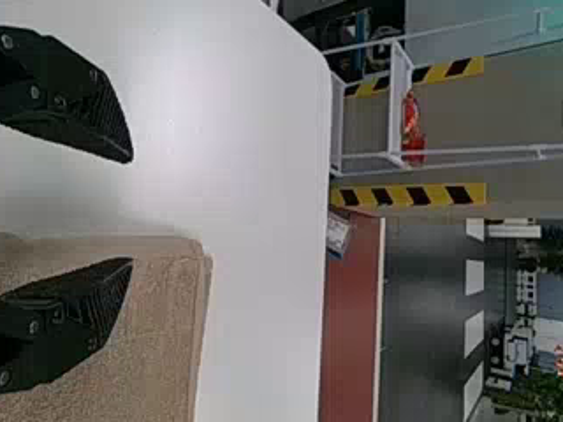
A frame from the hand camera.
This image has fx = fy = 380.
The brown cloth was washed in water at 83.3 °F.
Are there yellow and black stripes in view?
Yes, there are.
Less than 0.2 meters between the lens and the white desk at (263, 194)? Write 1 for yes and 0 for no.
0
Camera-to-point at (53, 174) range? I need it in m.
0.221 meters.
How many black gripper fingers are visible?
Two.
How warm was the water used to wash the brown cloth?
The water was at 83.3 °F.
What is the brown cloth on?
The brown cloth is on the white table.
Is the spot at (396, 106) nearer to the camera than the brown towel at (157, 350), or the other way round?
The brown towel.
